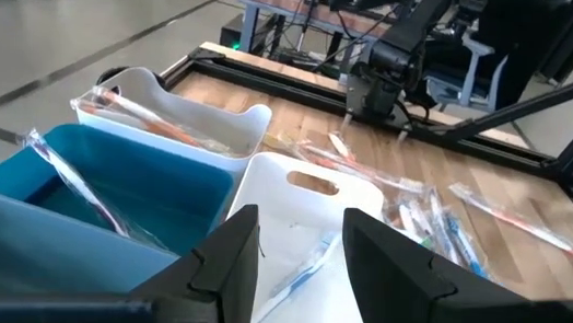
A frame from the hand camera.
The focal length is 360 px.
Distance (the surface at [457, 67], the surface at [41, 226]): 239.4 centimetres
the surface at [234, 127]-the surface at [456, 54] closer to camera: The surface at [234, 127]
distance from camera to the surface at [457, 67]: 220.7 centimetres
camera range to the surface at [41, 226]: 24.1 centimetres
